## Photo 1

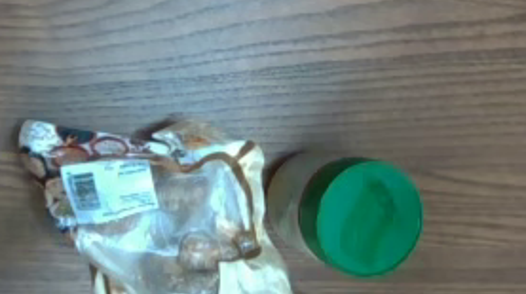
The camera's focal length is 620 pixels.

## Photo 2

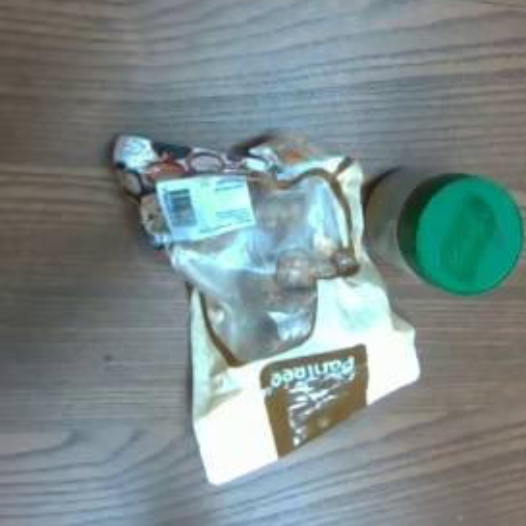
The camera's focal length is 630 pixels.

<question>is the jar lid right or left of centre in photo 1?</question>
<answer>right</answer>
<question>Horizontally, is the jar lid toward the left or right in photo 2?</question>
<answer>right</answer>
